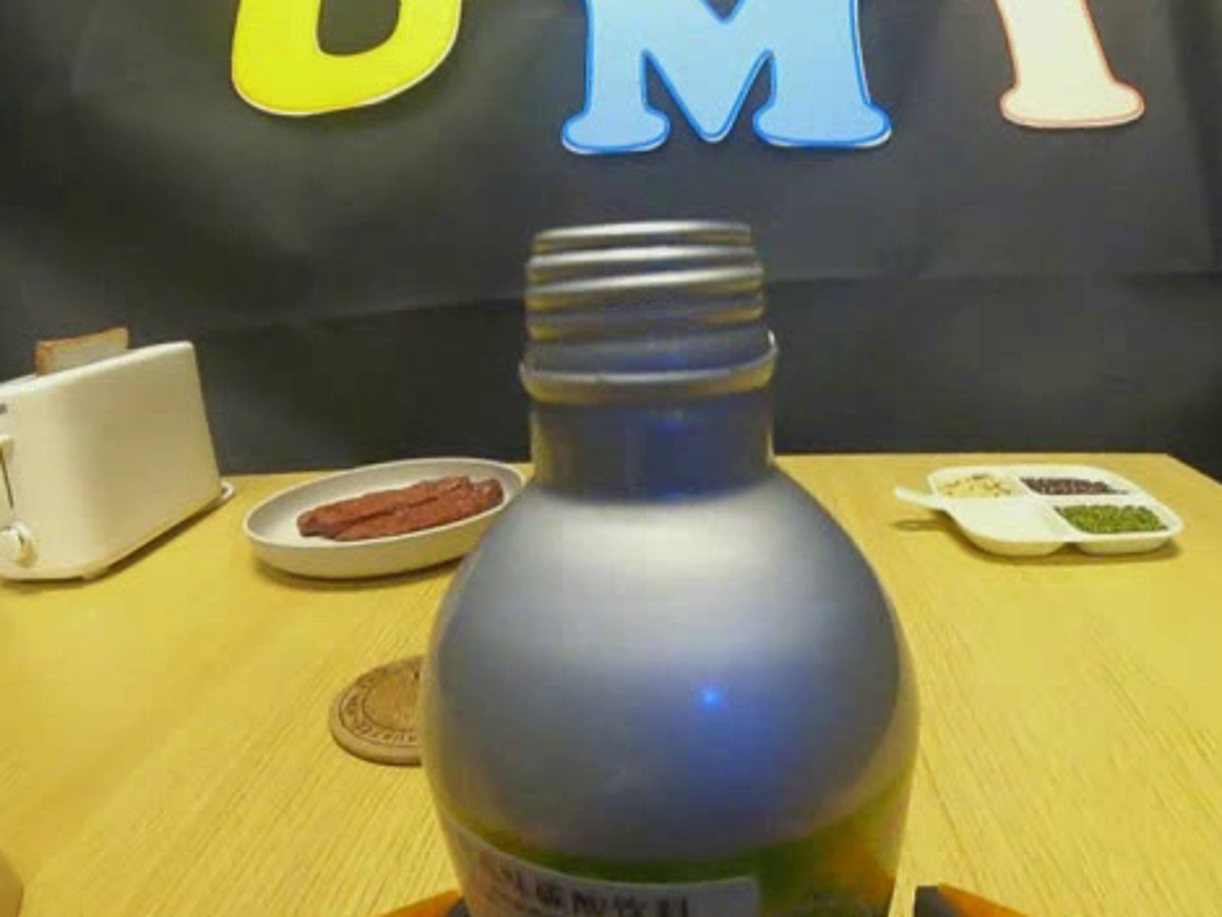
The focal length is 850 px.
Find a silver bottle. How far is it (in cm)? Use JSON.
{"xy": [673, 722], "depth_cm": 8.6}
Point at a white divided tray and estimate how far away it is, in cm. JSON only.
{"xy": [1051, 506], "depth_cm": 48.3}
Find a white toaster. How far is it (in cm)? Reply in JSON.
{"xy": [82, 457], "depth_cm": 47.2}
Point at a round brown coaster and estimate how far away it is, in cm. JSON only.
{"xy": [379, 707], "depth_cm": 33.3}
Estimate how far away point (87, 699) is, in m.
0.343
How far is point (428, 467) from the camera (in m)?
0.622
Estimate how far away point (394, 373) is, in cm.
79.0
